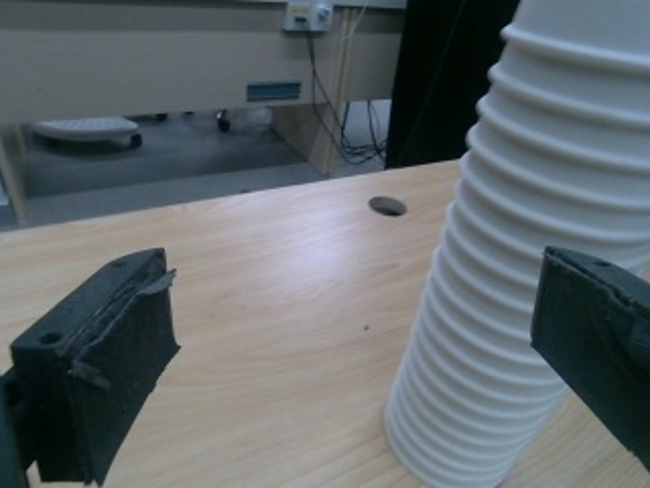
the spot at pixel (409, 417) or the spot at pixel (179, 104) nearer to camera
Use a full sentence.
Of the spot at pixel (179, 104) and the spot at pixel (409, 417), the one nearer the lens is the spot at pixel (409, 417).
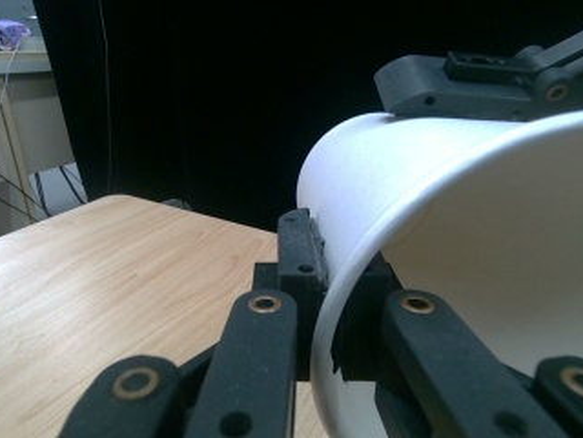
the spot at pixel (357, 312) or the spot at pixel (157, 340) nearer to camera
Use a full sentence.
Of the spot at pixel (157, 340) and the spot at pixel (357, 312), the one nearer the lens is the spot at pixel (357, 312).
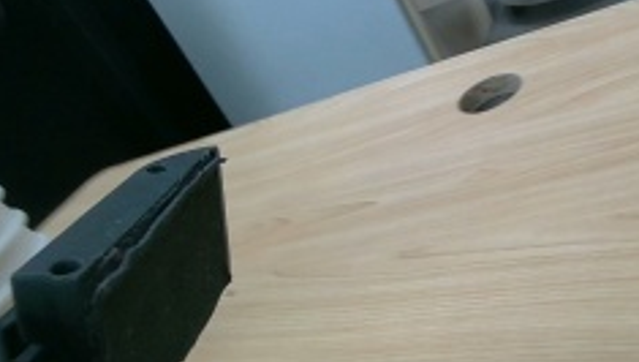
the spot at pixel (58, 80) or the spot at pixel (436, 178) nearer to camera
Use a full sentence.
Of the spot at pixel (436, 178) and the spot at pixel (58, 80), the one nearer the lens is the spot at pixel (436, 178).
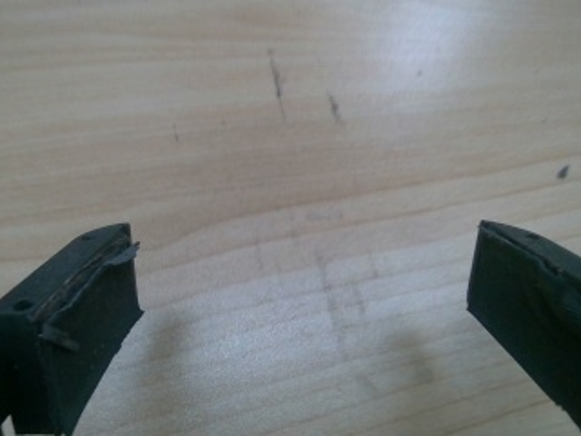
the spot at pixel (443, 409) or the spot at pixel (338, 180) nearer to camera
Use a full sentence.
Of the spot at pixel (338, 180) and the spot at pixel (443, 409), the one nearer the lens is the spot at pixel (443, 409).
